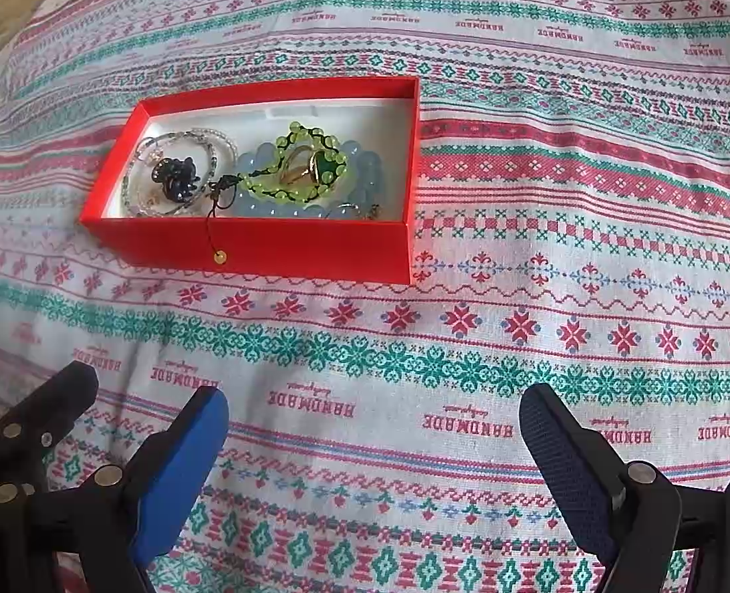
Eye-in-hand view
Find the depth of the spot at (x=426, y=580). 140 mm or so.
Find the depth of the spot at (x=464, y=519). 156 mm or so.
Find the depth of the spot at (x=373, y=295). 205 mm or so.
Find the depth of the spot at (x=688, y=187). 205 mm or so.
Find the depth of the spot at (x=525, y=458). 164 mm or so.
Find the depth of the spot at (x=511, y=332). 184 mm or so.
